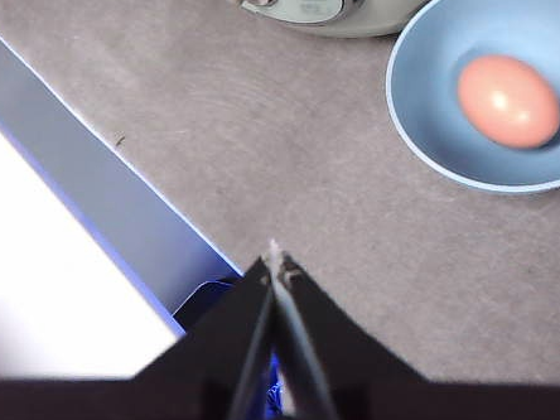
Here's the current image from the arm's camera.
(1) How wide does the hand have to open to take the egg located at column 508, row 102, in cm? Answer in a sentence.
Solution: The width of the egg located at column 508, row 102 is 5.6cm.
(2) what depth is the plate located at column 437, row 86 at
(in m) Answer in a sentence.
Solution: The camera sees the plate located at column 437, row 86 at a depth of 0.333m.
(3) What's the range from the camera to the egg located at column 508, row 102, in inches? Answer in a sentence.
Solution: Looking through the camera, the egg located at column 508, row 102 is about 11.7in away.
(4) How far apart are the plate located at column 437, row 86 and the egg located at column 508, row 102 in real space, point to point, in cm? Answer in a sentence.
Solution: Measured in 3D, the distance from the plate located at column 437, row 86 to the egg located at column 508, row 102 is 4.6cm.
